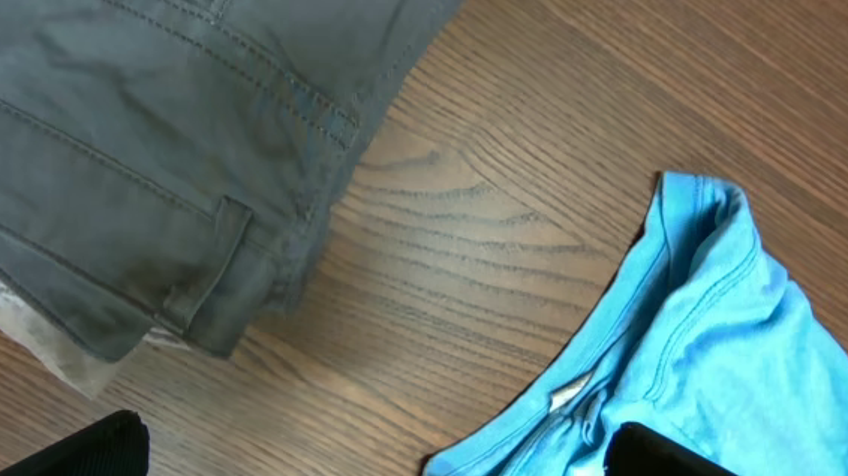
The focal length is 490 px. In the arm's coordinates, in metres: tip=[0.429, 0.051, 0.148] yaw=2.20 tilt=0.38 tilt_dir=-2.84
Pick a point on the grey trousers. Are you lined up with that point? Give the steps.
Grey trousers: pixel (137, 130)
Spot straight below the gripper: (339, 303)
Error right in the image ≈ -0.068 m
Error up in the image ≈ 0.069 m
Image right, in the arm's axes = (cos(yaw), sin(yaw)) = (cos(2.20), sin(2.20)) = (-0.589, 0.808)
Image up, in the arm's axes = (-sin(yaw), cos(yaw)) = (-0.808, -0.589)
Move = error right × image right + error up × image up = -0.068 × (-0.589, 0.808) + 0.069 × (-0.808, -0.589) = (-0.016, -0.096) m
Target = tip + move = (0.429, 0.051) + (-0.016, -0.096) = (0.413, -0.045) m
Distance to move = √((-0.016)² + (-0.096)²) = 0.097 m
Lined up (within 0.02 m)? 0.097 ≥ 0.02, so no
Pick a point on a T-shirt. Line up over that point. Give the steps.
T-shirt: pixel (703, 357)
Spot straight below the gripper: (339, 303)
Error right in the image ≈ 0.193 m
Error up in the image ≈ -0.028 m
Image right, in the arm's axes = (cos(yaw), sin(yaw)) = (cos(2.20), sin(2.20)) = (-0.589, 0.808)
Image up, in the arm's axes = (-sin(yaw), cos(yaw)) = (-0.808, -0.589)
Move = error right × image right + error up × image up = 0.193 × (-0.589, 0.808) + (-0.028) × (-0.808, -0.589) = (-0.091, 0.172) m
Target = tip + move = (0.429, 0.051) + (-0.091, 0.172) = (0.338, 0.223) m
Distance to move = √((-0.091)² + 0.172²) = 0.195 m
Already lined up (within 0.02 m)? 0.195 ≥ 0.02, so no
